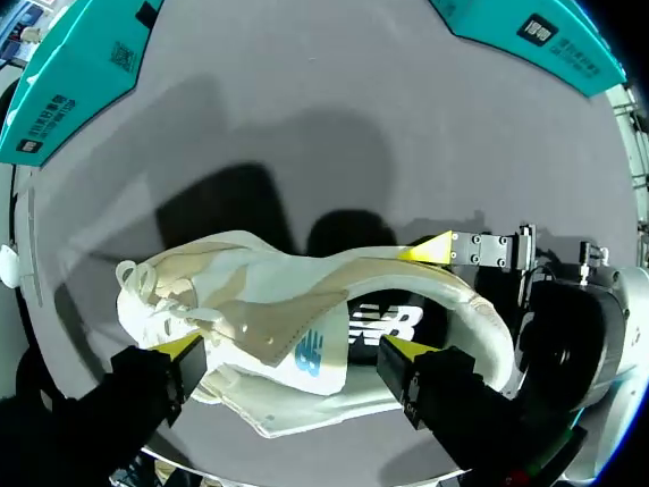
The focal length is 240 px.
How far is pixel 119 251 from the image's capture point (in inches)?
7.94

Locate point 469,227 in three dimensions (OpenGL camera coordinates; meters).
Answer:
(0.128, 0.015, -0.184)

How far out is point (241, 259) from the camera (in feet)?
0.442

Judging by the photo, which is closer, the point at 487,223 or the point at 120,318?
the point at 120,318

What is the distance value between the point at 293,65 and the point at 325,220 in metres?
0.154

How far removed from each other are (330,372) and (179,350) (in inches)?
2.64

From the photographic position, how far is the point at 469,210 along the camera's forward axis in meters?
0.183

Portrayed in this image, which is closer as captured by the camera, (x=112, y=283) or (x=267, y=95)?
(x=267, y=95)

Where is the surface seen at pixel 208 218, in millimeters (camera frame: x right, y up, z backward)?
(-102, 23, -194)

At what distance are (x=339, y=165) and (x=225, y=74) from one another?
155mm

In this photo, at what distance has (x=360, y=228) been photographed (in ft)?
0.620

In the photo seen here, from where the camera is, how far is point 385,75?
0.178 m

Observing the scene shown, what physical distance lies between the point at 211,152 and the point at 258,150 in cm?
4.6

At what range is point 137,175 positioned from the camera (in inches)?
7.66

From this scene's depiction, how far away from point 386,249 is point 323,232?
5.1 centimetres

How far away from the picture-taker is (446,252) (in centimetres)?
13.3

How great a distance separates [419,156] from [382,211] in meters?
0.059

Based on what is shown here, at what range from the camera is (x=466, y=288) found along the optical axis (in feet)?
0.331

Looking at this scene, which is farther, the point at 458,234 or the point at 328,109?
the point at 328,109

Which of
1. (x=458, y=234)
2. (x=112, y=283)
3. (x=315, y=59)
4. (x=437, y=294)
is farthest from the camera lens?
(x=112, y=283)

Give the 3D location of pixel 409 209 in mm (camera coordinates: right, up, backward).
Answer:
(69, 28, -186)

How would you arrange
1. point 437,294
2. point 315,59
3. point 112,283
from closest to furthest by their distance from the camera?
point 437,294 < point 315,59 < point 112,283

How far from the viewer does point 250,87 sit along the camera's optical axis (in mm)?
184
